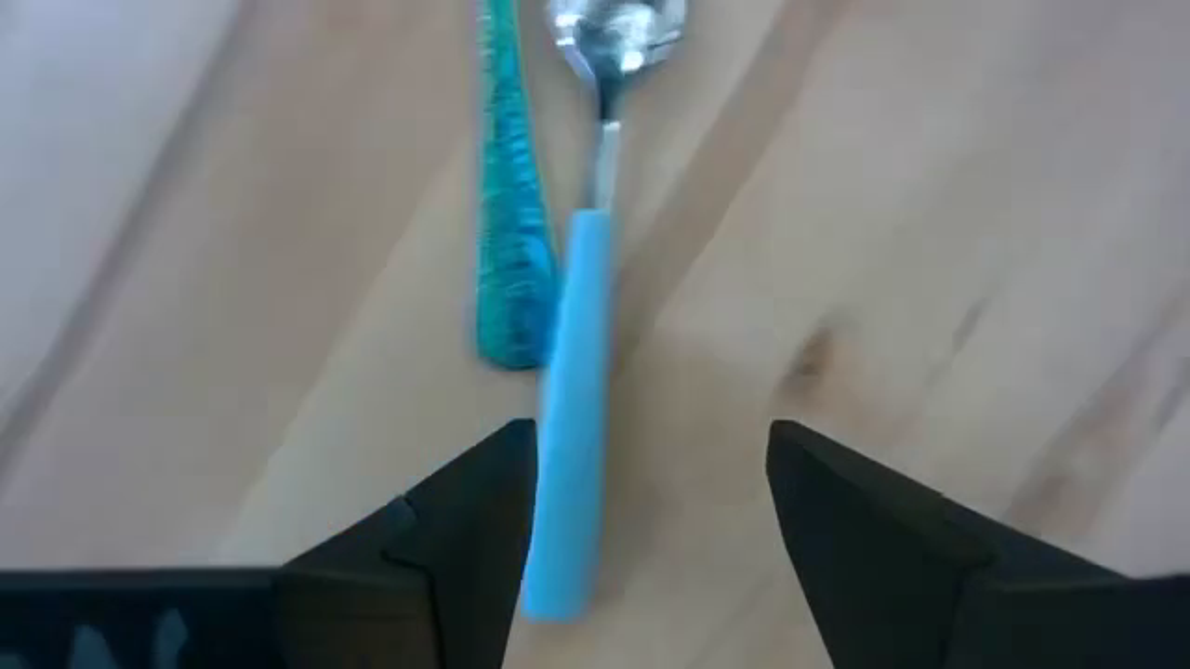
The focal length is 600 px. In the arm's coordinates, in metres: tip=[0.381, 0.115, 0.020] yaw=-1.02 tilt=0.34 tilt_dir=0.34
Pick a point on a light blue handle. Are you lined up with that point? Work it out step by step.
Light blue handle: pixel (568, 511)
Going straight down, the gripper lands at: (637, 424)
Error right in the image ≈ -0.015 m
Error up in the image ≈ -0.019 m
Image right, in the arm's axes = (cos(yaw), sin(yaw)) = (cos(-1.02), sin(-1.02)) = (0.523, -0.852)
Image up, in the arm's axes = (-sin(yaw), cos(yaw)) = (0.852, 0.523)
Move = error right × image right + error up × image up = -0.015 × (0.523, -0.852) + (-0.019) × (0.852, 0.523) = (-0.024, 0.003) m
Goal = tip + move = (0.381, 0.115) + (-0.024, 0.003) = (0.357, 0.118) m
Distance to move = √((-0.024)² + 0.003²) = 0.024 m
Lined up (within 0.02 m)? 0.024 ≥ 0.02, so no
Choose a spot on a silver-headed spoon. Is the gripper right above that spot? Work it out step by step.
Silver-headed spoon: pixel (618, 36)
Going straight down, the gripper lands at: (637, 424)
Error right in the image ≈ -0.005 m
Error up in the image ≈ 0.084 m
Image right, in the arm's axes = (cos(yaw), sin(yaw)) = (cos(-1.02), sin(-1.02)) = (0.523, -0.852)
Image up, in the arm's axes = (-sin(yaw), cos(yaw)) = (0.852, 0.523)
Move = error right × image right + error up × image up = -0.005 × (0.523, -0.852) + 0.084 × (0.852, 0.523) = (0.069, 0.048) m
Goal = tip + move = (0.381, 0.115) + (0.069, 0.048) = (0.450, 0.163) m
Distance to move = √(0.069² + 0.048²) = 0.084 m
Lined up (within 0.02 m)? 0.084 ≥ 0.02, so no
